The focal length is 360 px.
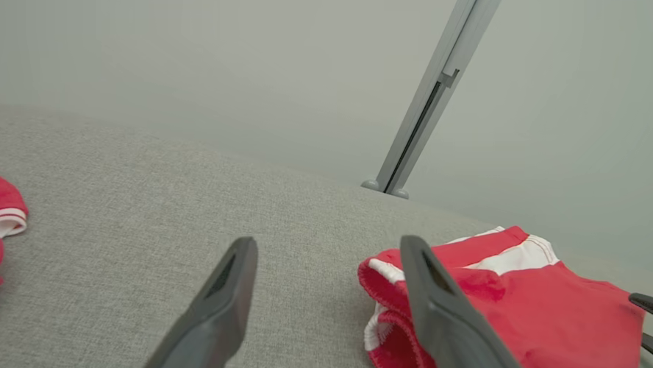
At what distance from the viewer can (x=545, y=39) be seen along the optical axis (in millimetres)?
662

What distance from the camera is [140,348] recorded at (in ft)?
0.567

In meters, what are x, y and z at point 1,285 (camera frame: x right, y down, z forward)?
(-0.166, 0.052, 0.179)

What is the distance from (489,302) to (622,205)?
831 mm

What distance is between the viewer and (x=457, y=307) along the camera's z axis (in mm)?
74

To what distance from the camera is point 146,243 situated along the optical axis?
235 mm

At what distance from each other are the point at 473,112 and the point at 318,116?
1.011ft

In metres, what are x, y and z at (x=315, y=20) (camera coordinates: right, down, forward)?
(-0.017, -0.273, 0.638)

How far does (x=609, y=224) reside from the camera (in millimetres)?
858

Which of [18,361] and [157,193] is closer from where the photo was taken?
[18,361]

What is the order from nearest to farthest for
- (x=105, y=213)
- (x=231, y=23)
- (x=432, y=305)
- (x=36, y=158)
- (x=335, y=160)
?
1. (x=432, y=305)
2. (x=105, y=213)
3. (x=36, y=158)
4. (x=231, y=23)
5. (x=335, y=160)

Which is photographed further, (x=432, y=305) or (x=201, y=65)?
(x=201, y=65)

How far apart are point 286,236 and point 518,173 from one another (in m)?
0.680

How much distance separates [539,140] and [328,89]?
1.489 ft

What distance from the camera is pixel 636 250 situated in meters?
0.903

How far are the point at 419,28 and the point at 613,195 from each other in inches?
24.34

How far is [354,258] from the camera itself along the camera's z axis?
0.289 metres

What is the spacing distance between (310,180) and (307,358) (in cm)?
24.8

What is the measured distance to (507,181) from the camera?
79.4 cm

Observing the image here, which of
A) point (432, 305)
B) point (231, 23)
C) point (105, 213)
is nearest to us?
point (432, 305)

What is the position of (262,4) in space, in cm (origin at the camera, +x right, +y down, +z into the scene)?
(-10.4, -29.2, 62.3)

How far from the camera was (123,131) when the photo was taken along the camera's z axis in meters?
0.386
